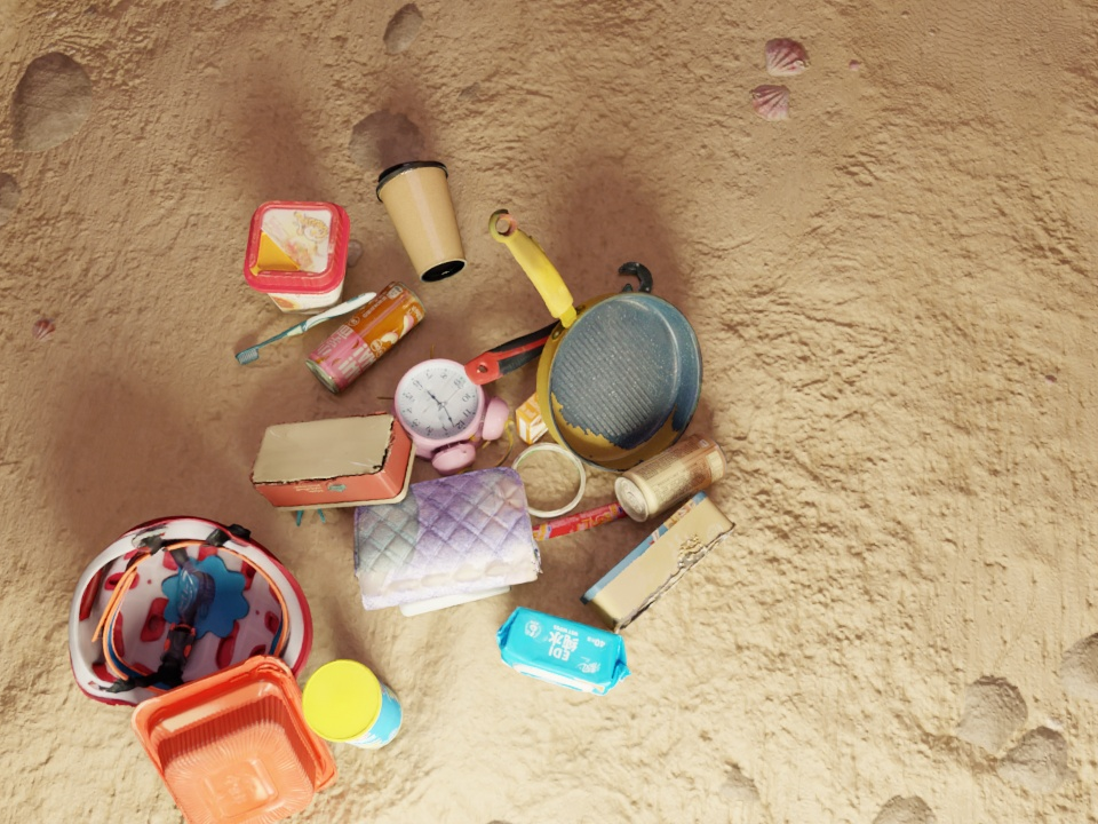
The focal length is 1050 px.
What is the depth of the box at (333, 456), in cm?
114.8
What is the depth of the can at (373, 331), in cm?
123.8
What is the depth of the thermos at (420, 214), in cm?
127.4
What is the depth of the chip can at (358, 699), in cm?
102.4
